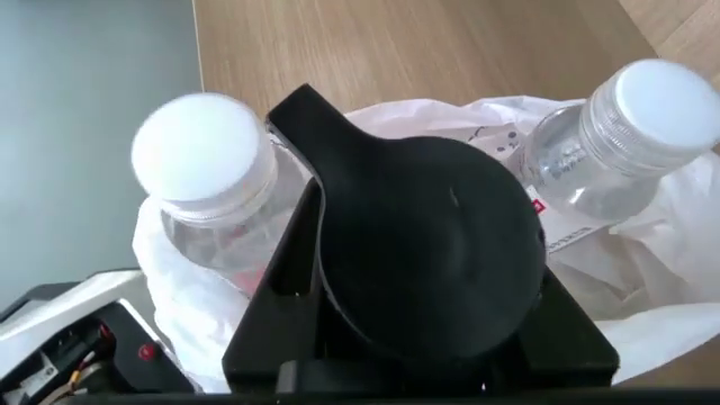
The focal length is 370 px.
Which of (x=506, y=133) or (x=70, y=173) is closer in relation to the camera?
(x=506, y=133)

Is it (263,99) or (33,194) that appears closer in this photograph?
(263,99)

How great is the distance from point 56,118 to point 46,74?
0.18 m

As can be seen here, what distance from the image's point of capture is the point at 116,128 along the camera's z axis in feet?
3.55

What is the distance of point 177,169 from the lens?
10.2 cm

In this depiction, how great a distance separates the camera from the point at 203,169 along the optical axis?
0.337ft

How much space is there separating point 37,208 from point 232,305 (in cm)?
124.3

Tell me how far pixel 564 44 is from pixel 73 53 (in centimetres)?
145.0

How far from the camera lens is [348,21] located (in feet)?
1.17

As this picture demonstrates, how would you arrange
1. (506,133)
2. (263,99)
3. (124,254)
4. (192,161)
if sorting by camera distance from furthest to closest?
(124,254) → (263,99) → (506,133) → (192,161)

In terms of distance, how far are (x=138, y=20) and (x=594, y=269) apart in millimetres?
1478

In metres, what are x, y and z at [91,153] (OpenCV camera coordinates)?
(-0.801, -0.144, 1.091)

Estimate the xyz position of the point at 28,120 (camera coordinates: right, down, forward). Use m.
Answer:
(-1.046, -0.255, 1.150)

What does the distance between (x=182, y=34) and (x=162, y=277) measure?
1.28 m

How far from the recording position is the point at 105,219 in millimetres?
1040

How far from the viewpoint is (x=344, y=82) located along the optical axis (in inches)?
12.88

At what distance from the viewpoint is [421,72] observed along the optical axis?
0.33m

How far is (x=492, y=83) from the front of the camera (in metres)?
0.33

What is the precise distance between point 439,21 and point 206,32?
0.22 m

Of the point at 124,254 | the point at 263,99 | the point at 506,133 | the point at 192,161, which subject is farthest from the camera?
the point at 124,254

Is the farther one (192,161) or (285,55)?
(285,55)

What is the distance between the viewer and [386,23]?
1.170 feet

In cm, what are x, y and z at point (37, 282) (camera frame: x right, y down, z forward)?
(-88.1, 22.4, 99.6)
